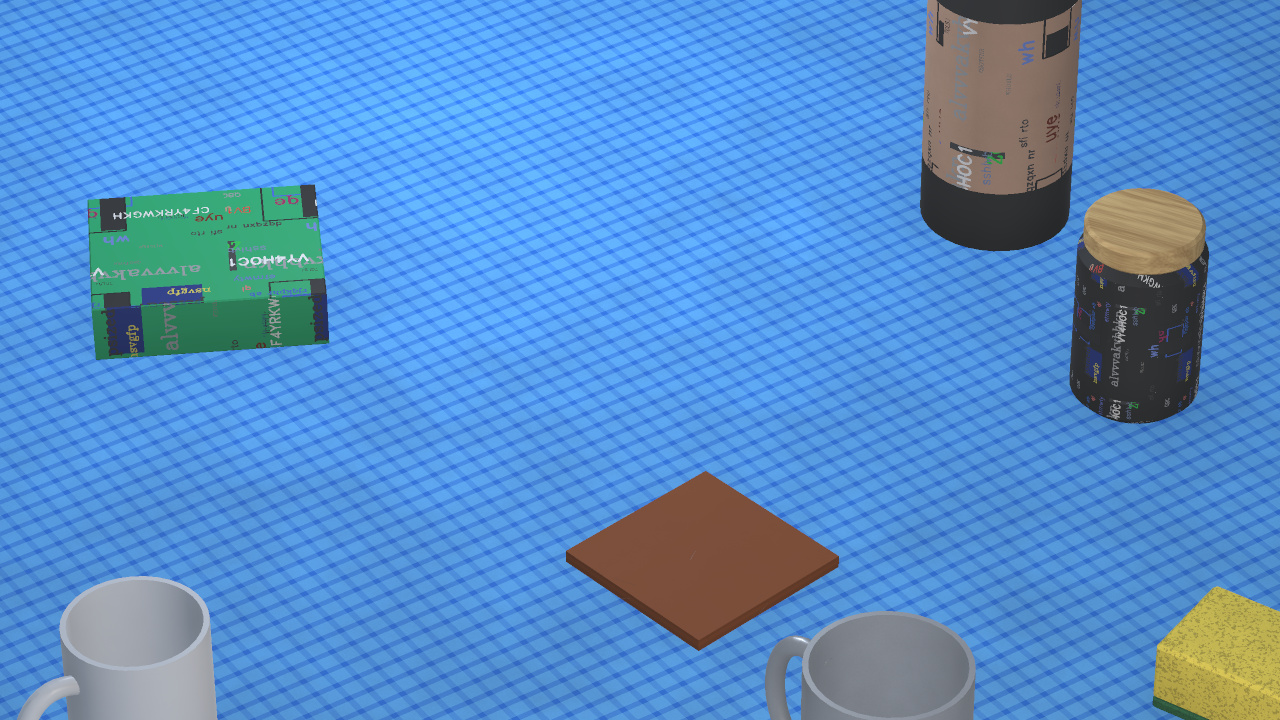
[request] Tell me the distance from the viewpoint to the box at pixel (x=206, y=272).
[reply] Roughly 2.69 m from the viewpoint.
[request] Guess how far the jar at pixel (x=1139, y=306) is from the lens.
[reply] The jar at pixel (x=1139, y=306) sits about 2.57 m away.
[request] How far back from the lens is the tile at pixel (x=702, y=560)?
[reply] Maybe 2.52 m.
[request] How much distance separates the camera from the point at (x=1200, y=646)?
[reply] 2.40 m.
[request] distance from camera to the point at (x=894, y=627)?
[reply] Close to 2.31 m.
[request] How far off is the box at pixel (x=206, y=272) from the tile at pixel (x=702, y=560)?
[reply] ~0.36 m
[request] Quick one: depth of the point at (x=75, y=585)?
[reply] The camera is 2.51 m from the point at (x=75, y=585).
[request] From where this photo was taken, how far away is the point at (x=77, y=646)?
[reply] Maybe 2.34 m.
